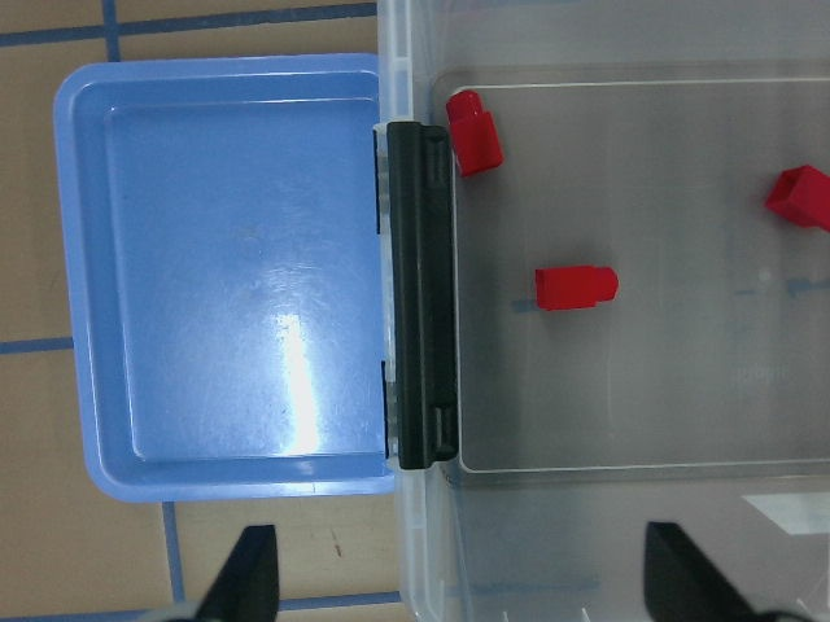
Q: I need the width of one of the blocks. Answer in cm. Roughly is fine. Spell it out.
A: three centimetres
Q: The clip and the blocks: which of them is farther from the lens?
A: the blocks
Q: Give the true size of one of the blocks along its longest axis. Answer in cm. Roughly is fine. Spell it out.
A: six centimetres
